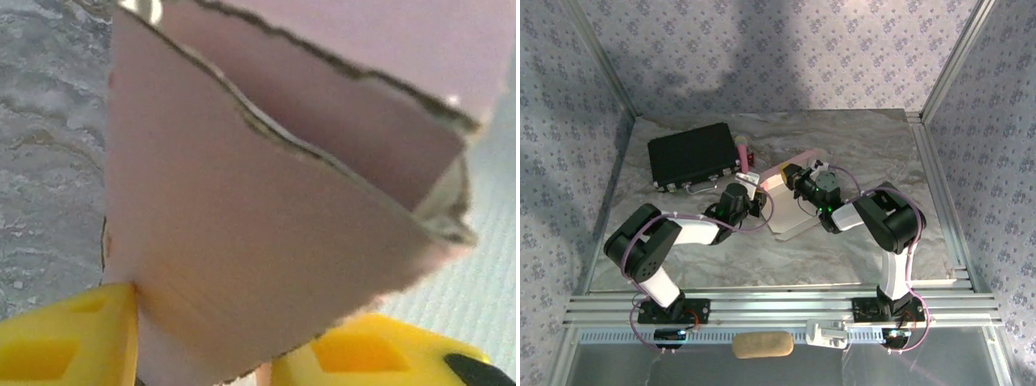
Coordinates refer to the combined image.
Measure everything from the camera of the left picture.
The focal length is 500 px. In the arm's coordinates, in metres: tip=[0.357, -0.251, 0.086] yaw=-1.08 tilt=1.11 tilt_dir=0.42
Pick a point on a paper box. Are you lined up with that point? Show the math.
Paper box: pixel (279, 198)
Spot straight below the gripper: (191, 308)
Gap right in the picture ≈ 0.002 m
Gap up in the picture ≈ -0.005 m (measured parallel to the ground, though from here the point appears above the landing spot)
Picture right, in the arm's axes = (cos(yaw), sin(yaw)) = (cos(-1.08), sin(-1.08)) = (0.471, -0.882)
Picture up, in the arm's axes = (-sin(yaw), cos(yaw)) = (0.882, 0.471)
Move = gap right × picture right + gap up × picture up = 0.002 × (0.471, -0.882) + (-0.005) × (0.882, 0.471) = (-0.003, -0.004) m
Target = tip + move = (0.357, -0.251) + (-0.003, -0.004) = (0.354, -0.255) m
Length of the move = √((-0.003)² + (-0.004)²) = 0.005 m
Lined up (within 0.02 m)? 0.005 < 0.02, so yes
